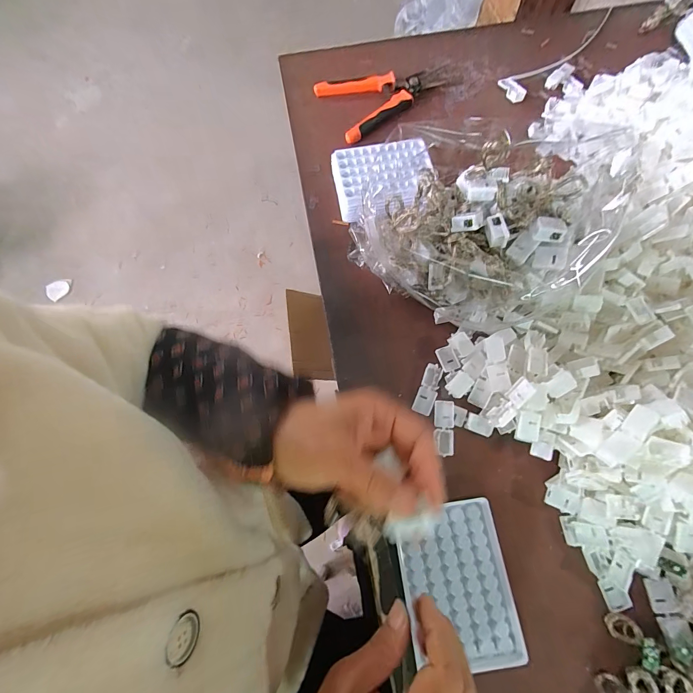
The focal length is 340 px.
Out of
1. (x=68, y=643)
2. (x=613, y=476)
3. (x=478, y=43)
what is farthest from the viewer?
(x=478, y=43)

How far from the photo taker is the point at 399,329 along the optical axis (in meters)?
0.405

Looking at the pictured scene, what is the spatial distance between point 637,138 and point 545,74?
0.723 ft

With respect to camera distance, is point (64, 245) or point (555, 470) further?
point (64, 245)

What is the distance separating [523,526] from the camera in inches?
13.00

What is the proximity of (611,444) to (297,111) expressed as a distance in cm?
59.7

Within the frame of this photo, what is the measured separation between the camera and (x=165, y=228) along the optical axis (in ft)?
4.422

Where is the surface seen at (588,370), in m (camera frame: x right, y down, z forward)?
(0.235, 0.023, 0.327)

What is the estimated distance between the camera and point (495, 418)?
13.46 inches

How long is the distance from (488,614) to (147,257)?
58.15 inches

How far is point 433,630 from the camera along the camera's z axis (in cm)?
20.9

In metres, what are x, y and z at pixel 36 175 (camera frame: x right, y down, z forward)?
(-1.364, -0.752, 1.481)

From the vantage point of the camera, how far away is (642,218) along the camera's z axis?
373mm

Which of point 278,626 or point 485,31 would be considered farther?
point 485,31

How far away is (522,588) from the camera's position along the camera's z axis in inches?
12.28

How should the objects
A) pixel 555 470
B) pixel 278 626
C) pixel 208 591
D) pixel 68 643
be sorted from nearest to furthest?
pixel 68 643
pixel 208 591
pixel 278 626
pixel 555 470

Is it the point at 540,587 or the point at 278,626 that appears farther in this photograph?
the point at 540,587

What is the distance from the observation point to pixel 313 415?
230 millimetres

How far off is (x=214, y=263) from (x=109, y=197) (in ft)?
2.087

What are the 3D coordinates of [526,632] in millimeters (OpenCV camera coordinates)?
(158, 253, 297)

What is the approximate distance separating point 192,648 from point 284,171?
1.631 m

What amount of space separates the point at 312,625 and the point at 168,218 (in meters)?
1.463

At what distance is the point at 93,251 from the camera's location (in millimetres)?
1345
